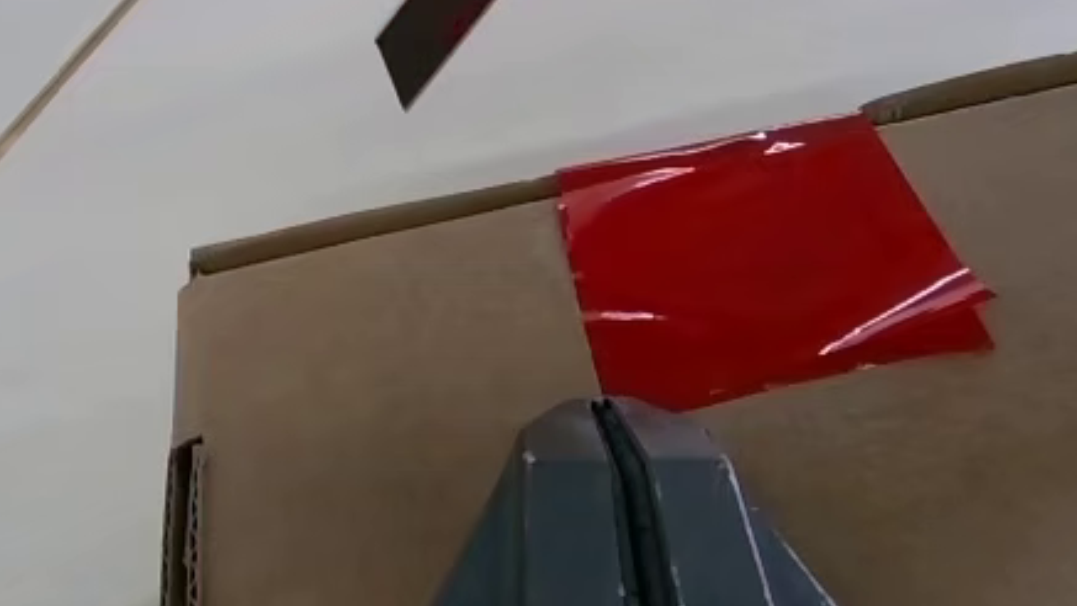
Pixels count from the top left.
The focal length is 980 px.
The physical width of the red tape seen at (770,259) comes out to 4.5 centimeters.
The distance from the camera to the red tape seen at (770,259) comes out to 11.9 centimeters.
